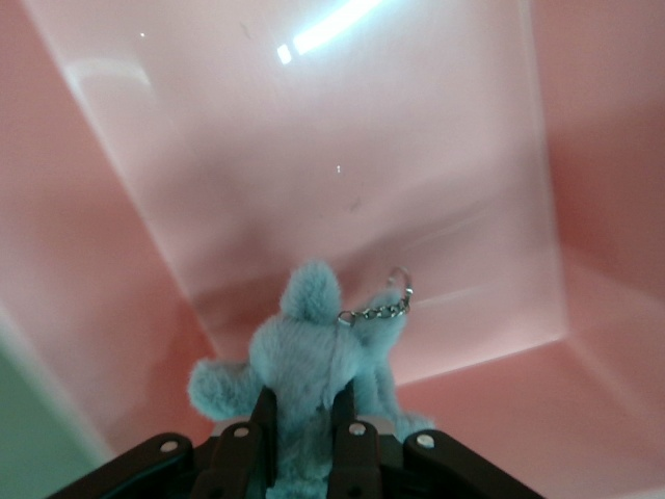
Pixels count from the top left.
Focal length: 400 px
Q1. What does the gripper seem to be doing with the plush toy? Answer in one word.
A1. Grasping

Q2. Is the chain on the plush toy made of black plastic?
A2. No, it's silver-coloured metal.

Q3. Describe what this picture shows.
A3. A black two-fingered gripper holds a fuzzy light blue plush keychain inside a shiny pink container.

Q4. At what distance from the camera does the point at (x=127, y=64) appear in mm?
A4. 193 mm.

